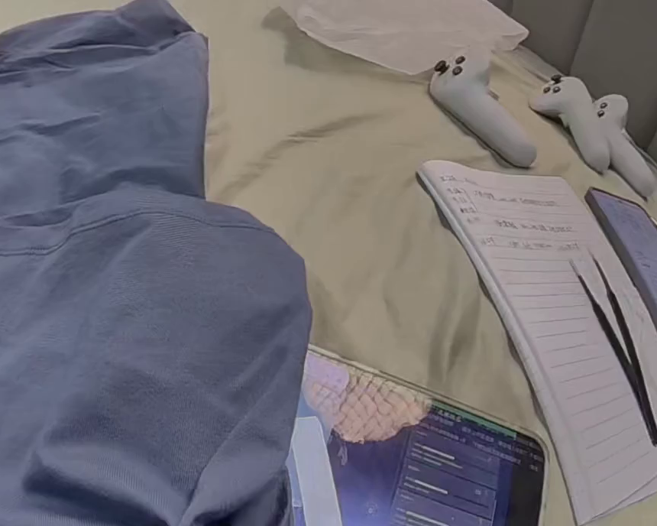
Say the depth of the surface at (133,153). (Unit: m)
0.219 meters
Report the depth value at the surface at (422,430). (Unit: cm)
15.5 centimeters
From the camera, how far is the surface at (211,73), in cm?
33.2 centimeters
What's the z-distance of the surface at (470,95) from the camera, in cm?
34.1 centimeters
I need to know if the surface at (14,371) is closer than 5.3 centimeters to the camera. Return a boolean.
False
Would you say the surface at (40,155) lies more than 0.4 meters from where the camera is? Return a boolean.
False
